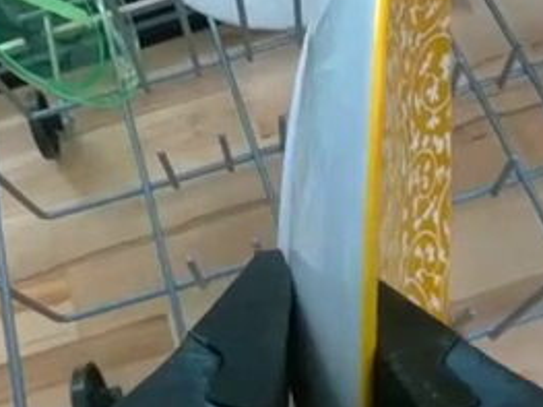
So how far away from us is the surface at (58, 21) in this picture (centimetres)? About 36.4 centimetres
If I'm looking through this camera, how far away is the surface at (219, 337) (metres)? About 0.075 metres
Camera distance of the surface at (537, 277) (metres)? About 0.376 metres
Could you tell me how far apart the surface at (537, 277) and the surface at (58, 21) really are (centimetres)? About 30.1 centimetres
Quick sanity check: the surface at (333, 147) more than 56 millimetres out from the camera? Yes
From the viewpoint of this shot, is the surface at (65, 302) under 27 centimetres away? No
